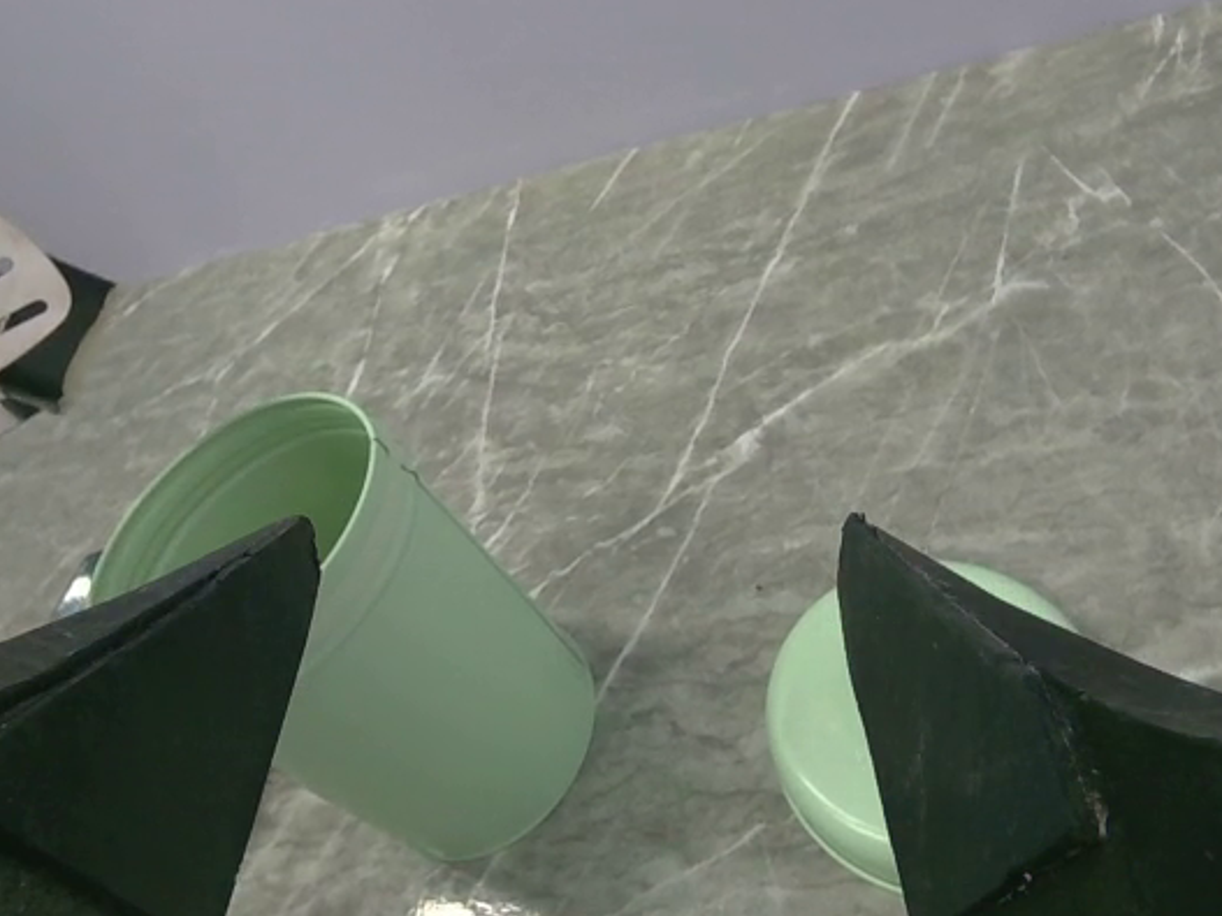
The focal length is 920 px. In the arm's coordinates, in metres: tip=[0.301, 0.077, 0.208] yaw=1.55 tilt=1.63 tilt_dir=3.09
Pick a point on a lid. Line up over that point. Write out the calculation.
Lid: at (822, 708)
Spot straight below the gripper: (865, 896)
Gap right in the picture ≈ 0.001 m
Gap up in the picture ≈ 0.052 m
Picture right, in the arm's axes = (cos(yaw), sin(yaw)) = (cos(1.55), sin(1.55)) = (0.021, 1.000)
Picture up, in the arm's axes = (-sin(yaw), cos(yaw)) = (-1.000, 0.021)
Move = gap right × picture right + gap up × picture up = 0.001 × (0.021, 1.000) + 0.052 × (-1.000, 0.021) = (-0.052, 0.002) m
Goal = tip + move = (0.301, 0.077) + (-0.052, 0.002) = (0.249, 0.079) m
Length of the move = √((-0.052)² + 0.002²) = 0.052 m
Lined up before moving (within 0.02 m)? 0.052 ≥ 0.02, so no
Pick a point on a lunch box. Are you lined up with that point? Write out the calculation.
Lunch box: at (344, 620)
Spot straight below the gripper: (865, 896)
Gap right in the picture ≈ -0.104 m
Gap up in the picture ≈ 0.046 m
Picture right, in the arm's axes = (cos(yaw), sin(yaw)) = (cos(1.55), sin(1.55)) = (0.021, 1.000)
Picture up, in the arm's axes = (-sin(yaw), cos(yaw)) = (-1.000, 0.021)
Move = gap right × picture right + gap up × picture up = -0.104 × (0.021, 1.000) + 0.046 × (-1.000, 0.021) = (-0.048, -0.103) m
Goal = tip + move = (0.301, 0.077) + (-0.048, -0.103) = (0.253, -0.026) m
Length of the move = √((-0.048)² + (-0.103)²) = 0.114 m
Lined up (within 0.02 m)? 0.114 ≥ 0.02, so no
